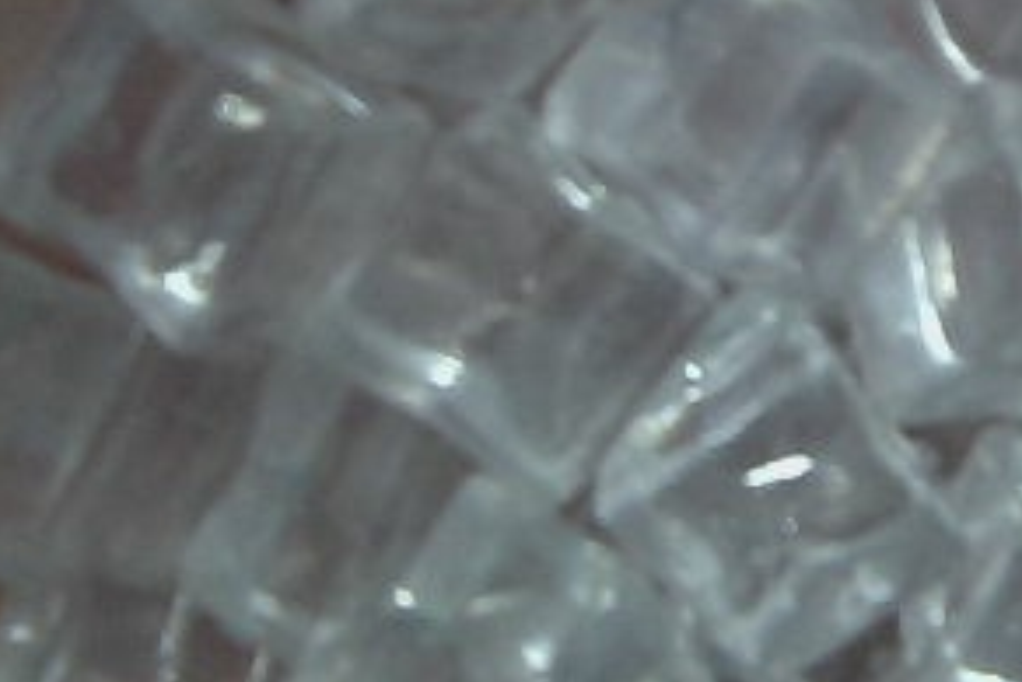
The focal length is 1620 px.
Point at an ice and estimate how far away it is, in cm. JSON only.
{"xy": [176, 145], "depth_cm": 13.0}
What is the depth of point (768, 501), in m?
0.136
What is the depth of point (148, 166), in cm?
13.0
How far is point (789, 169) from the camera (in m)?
0.133
